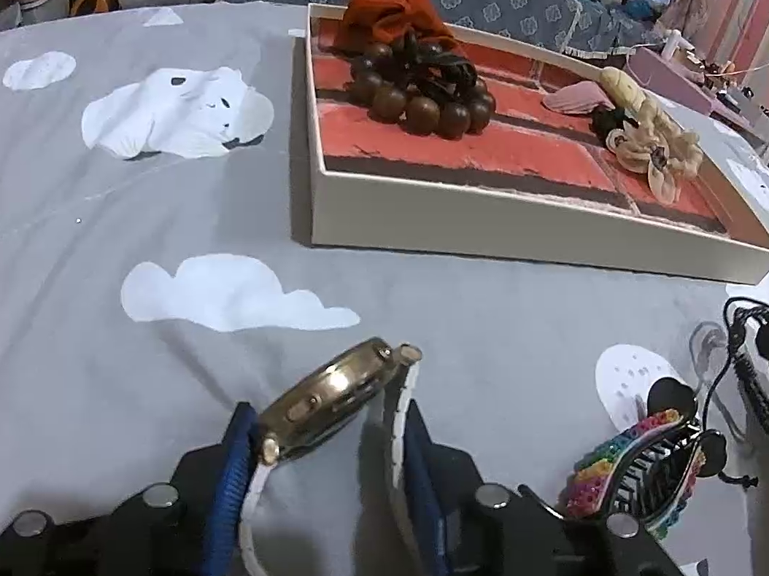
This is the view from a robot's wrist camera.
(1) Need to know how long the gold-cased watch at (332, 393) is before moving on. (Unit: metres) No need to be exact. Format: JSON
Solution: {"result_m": 0.04}
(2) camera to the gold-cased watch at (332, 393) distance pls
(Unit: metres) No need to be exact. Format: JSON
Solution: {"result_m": 0.10}
